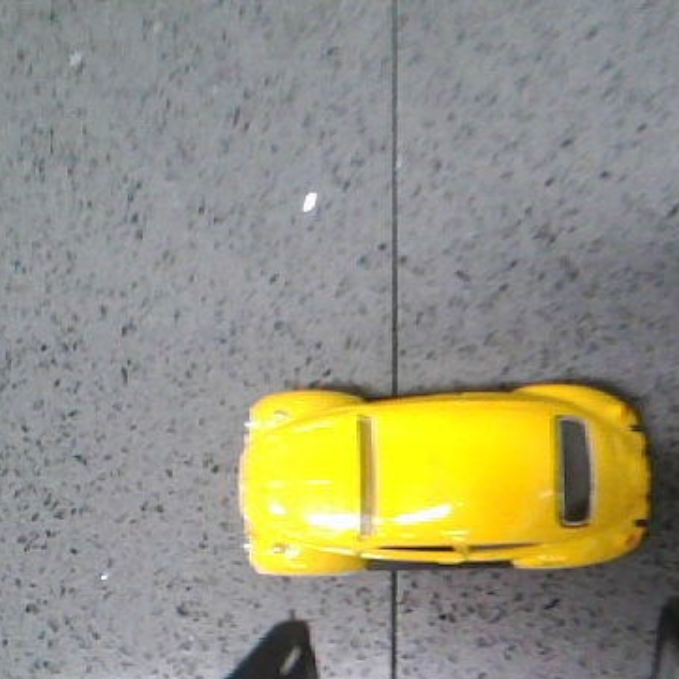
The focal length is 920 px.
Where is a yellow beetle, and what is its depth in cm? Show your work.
Position in the image: (528, 477)
Opposite edges: (240, 484), (647, 474)
Apparent size = √((647 − 240)² + (484 − 474)²) = 407 px
Actual size ≈ 10.2 cm
Distance from the camera = focal length × actual size ÷ apparent size = 920 × 10.2 ÷ 407 = 23.1 cm
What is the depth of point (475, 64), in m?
0.265
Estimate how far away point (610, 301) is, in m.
0.253
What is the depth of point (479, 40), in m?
0.267
